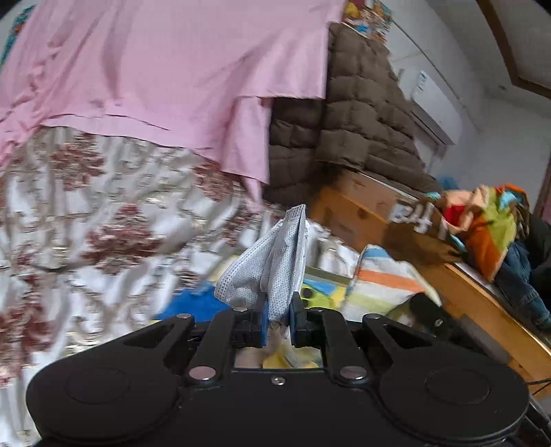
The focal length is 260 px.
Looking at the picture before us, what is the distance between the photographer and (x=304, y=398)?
0.052m

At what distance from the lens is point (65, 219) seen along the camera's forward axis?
1.203 ft

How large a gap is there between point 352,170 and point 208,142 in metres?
0.502

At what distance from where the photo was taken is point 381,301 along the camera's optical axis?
0.189 metres

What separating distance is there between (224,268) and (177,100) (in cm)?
68.3

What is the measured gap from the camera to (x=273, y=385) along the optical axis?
0.186ft

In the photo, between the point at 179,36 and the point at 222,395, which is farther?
the point at 179,36

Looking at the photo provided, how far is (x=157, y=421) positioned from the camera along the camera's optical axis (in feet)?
0.128

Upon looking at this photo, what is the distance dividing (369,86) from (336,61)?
0.126 m

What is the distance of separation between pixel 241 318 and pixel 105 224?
0.428 meters

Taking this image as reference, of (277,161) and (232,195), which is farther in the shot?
(277,161)

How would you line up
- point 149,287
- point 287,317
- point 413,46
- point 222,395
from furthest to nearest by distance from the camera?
point 413,46 → point 149,287 → point 287,317 → point 222,395

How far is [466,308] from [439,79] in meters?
1.943

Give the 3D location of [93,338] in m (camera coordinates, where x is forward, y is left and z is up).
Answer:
(0.266, 0.254, -0.140)

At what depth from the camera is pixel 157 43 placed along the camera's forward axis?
2.060 ft

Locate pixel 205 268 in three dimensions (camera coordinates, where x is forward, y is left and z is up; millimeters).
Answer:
(481, 141, -60)

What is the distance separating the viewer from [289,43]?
25.24 inches

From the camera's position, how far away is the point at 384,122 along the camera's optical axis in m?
0.734

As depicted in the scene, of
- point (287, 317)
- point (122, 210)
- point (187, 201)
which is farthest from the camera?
point (187, 201)

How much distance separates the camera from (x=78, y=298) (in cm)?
30.3

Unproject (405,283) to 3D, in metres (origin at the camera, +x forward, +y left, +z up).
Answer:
(0.197, -0.107, -0.039)

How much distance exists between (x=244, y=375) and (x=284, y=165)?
69.4cm

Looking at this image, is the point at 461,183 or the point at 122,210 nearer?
the point at 122,210
